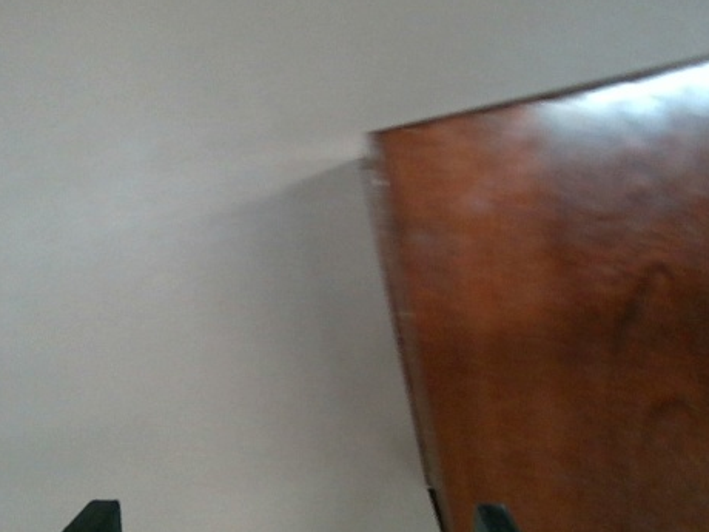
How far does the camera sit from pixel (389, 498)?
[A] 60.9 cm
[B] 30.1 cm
[A] 60.9 cm
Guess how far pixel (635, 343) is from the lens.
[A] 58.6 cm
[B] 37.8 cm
[B] 37.8 cm
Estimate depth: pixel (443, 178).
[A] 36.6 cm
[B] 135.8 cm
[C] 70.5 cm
[A] 36.6 cm
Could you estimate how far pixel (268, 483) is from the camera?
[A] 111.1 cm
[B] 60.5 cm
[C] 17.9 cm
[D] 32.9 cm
[B] 60.5 cm
